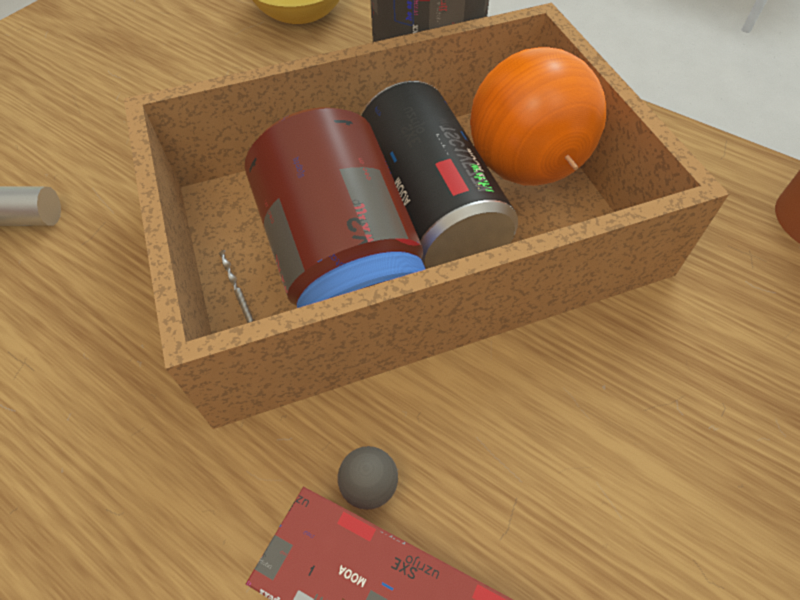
**Question:** Depth of the can at 439,174 from the viewer, in meters? Answer in a sentence.
**Answer:** The depth is 0.332 meters.

**Question:** I need to know: is pixel 74,171 nearer the camera than the jar at 330,206 is?
**Answer:** no

**Question:** distance from camera to the ball at 367,477, in meters? Tell me briefly.
**Answer:** Looks like 0.275 meters.

**Question:** How far away from the viewer does pixel 400,597 sit, in meters? Answer in a sentence.
**Answer:** It's 0.238 meters away.

